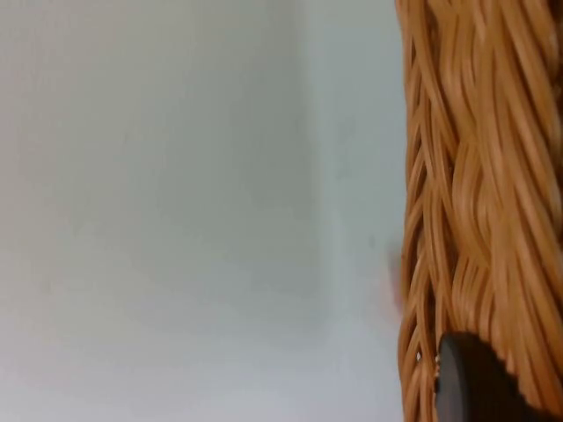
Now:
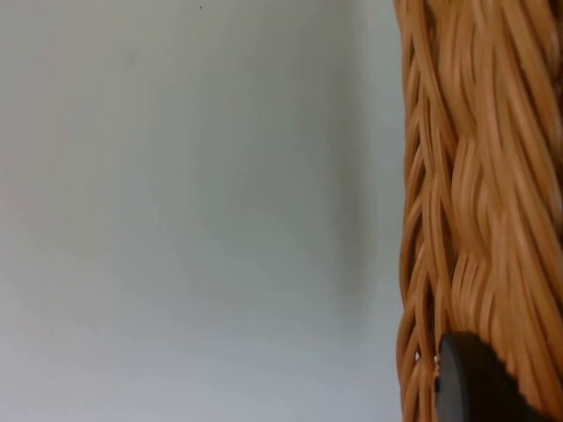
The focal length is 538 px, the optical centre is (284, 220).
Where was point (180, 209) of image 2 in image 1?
[111, 401]
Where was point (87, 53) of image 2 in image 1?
[7, 291]
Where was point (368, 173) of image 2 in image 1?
[287, 320]
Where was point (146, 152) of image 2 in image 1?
[72, 360]
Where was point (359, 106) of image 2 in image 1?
[268, 263]
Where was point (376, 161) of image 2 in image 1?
[293, 307]
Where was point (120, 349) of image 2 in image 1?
out of view
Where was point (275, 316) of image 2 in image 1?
out of view
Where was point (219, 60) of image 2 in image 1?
[128, 262]
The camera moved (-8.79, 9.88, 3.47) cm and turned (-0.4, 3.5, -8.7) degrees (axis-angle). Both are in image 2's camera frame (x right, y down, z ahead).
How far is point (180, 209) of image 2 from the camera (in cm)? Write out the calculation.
Same point in image 1: (111, 401)
Lens distortion: small
Without the rotation = (111, 401) rotated by (0.4, -3.5, 8.7) degrees = (49, 370)
Shift in y = 370 - 209 = 161 px
Pixels from centre = 370 - 220 = 150 px
Depth = (focal length * move down - pixels from centre * move ahead) / shift = (538 * 9.88 - 150 * 3.47) / 161 = (5315.44 - 520.5) / 161 = 4794.94 / 161 = 29.8 cm
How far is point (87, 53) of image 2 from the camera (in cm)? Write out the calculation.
Same point in image 1: (7, 291)
Lens distortion: small
Without the rotation = (7, 291) rotated by (0.4, -3.5, 8.7) degrees = (-43, 243)
Shift in y = 243 - 53 = 190 px
Pixels from centre = 243 - 220 = 23 px
Depth = (focal length * move down - pixels from centre * move ahead) / shift = (538 * 9.88 - 23 * 3.47) / 190 = (5315.44 - 79.81) / 190 = 5235.63 / 190 = 27.6 cm
